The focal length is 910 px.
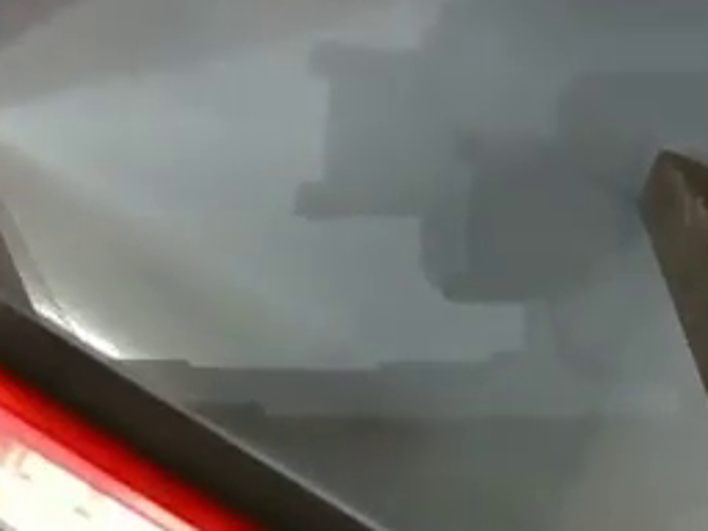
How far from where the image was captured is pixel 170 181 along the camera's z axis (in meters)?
0.118

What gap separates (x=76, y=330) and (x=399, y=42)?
0.058 metres

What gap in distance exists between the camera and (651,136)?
0.419 feet

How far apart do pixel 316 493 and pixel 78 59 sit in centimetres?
6.6

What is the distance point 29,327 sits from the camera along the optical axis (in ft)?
0.392

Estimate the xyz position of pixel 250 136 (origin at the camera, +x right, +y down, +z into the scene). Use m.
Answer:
(-0.014, -0.017, 0.119)

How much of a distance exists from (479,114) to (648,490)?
0.054 meters

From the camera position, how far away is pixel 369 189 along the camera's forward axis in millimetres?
122

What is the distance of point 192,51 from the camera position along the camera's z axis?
0.388 feet

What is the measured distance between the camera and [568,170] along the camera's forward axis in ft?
0.413

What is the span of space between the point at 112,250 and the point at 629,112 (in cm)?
7.2

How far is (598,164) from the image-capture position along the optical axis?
126 mm

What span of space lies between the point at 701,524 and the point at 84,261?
8.8cm

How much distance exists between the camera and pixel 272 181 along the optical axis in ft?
0.394

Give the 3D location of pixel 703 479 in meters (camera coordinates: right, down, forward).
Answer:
(0.045, 0.028, 0.128)

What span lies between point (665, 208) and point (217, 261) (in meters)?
0.058

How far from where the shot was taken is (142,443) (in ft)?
0.399

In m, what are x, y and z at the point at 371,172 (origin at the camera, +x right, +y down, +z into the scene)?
(0.002, -0.012, 0.122)
